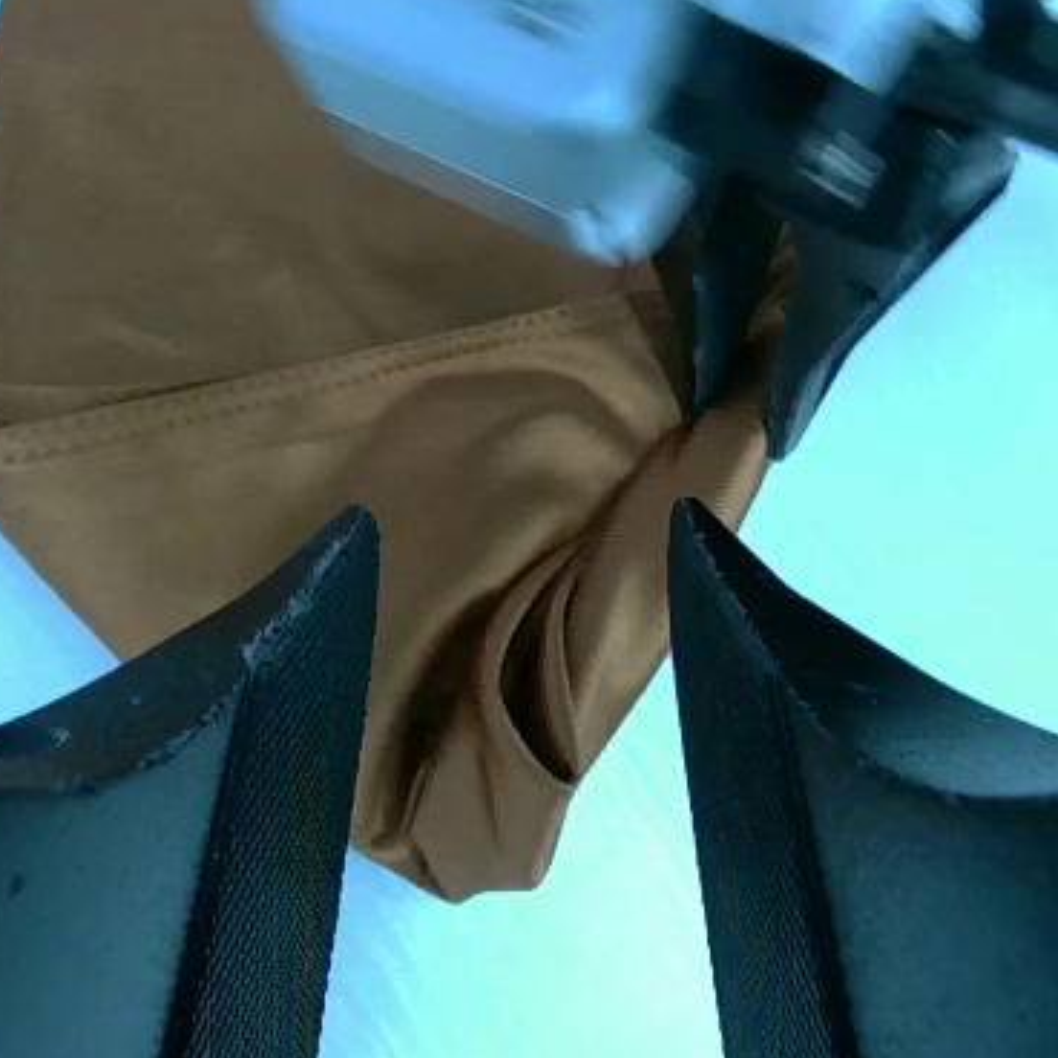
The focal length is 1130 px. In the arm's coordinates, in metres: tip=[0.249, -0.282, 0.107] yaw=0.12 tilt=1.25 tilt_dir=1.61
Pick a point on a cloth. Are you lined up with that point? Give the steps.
Cloth: at (211, 337)
Where the gripper would land if lowered straight down: (409, 633)
Gap right in the picture: about -0.046 m
Gap up in the picture: about 0.062 m
Picture right, in the arm's axes = (cos(yaw), sin(yaw)) = (cos(0.12), sin(0.12)) = (0.993, 0.120)
Picture up, in the arm's axes = (-sin(yaw), cos(yaw)) = (-0.120, 0.993)
Move = gap right * picture right + gap up * picture up = -0.046 * (0.993, 0.120) + 0.062 * (-0.120, 0.993) = (-0.053, 0.056) m
New position = tip + move = (0.249, -0.282) + (-0.053, 0.056) = (0.196, -0.226) m
Length of the move = sqrt((-0.053)^2 + 0.056^2) = 0.077 m
Lined up (within 0.02 m)? 0.077 >= 0.02, so no
